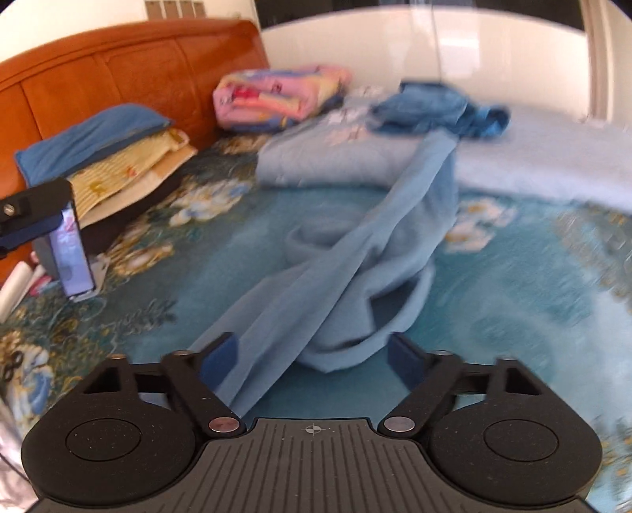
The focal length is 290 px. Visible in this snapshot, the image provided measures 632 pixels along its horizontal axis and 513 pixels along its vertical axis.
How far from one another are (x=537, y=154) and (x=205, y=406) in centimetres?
65.9

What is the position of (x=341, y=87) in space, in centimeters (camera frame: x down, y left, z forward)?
(-86.6, -13.5, 120.4)

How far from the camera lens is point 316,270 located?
24.0 centimetres

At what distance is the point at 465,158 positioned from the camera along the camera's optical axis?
431mm

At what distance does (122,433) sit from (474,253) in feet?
1.231

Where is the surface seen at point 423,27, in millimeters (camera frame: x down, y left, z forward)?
(-1377, -624, 1162)

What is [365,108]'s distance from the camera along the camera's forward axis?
31.87 inches

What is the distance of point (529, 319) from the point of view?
0.233 meters

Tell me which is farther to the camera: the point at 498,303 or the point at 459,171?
the point at 459,171

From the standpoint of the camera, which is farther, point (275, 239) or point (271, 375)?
point (275, 239)

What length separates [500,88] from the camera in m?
1.228

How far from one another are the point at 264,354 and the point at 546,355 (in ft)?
0.811

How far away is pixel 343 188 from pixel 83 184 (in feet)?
1.729

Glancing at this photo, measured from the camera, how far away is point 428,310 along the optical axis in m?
0.277

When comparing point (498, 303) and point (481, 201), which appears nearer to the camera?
point (498, 303)

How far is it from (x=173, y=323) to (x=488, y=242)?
40.9 cm

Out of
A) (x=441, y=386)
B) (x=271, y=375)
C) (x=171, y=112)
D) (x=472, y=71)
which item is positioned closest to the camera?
(x=441, y=386)

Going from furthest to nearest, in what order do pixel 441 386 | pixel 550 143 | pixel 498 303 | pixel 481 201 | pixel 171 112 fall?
pixel 171 112 > pixel 550 143 > pixel 481 201 > pixel 498 303 > pixel 441 386

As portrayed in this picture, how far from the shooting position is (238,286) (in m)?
0.362

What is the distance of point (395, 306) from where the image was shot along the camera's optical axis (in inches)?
10.22

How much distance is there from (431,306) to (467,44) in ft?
5.712

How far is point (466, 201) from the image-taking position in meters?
0.422

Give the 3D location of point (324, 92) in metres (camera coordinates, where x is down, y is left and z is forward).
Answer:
(-0.711, -0.044, 1.027)
